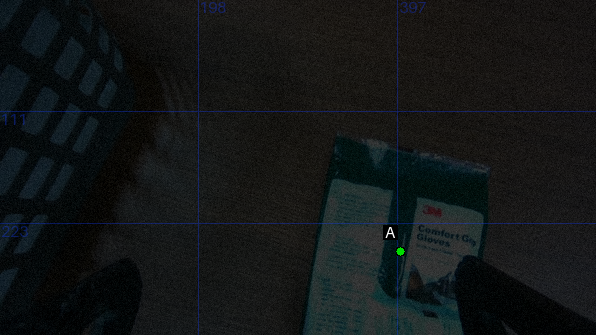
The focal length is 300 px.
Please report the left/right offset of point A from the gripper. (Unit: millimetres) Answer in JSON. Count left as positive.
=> {"left_mm": -80}
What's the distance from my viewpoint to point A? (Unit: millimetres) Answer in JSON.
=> {"result_mm": 237}
